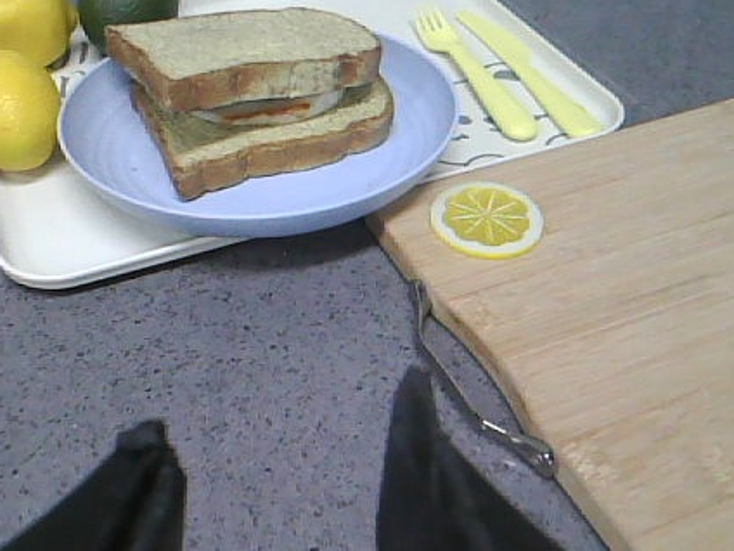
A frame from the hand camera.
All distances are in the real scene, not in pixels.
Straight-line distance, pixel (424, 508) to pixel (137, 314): 0.33 m.
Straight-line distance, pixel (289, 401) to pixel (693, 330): 0.19 m.
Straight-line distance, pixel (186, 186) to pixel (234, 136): 0.04 m.
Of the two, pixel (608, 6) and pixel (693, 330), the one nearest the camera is pixel (693, 330).
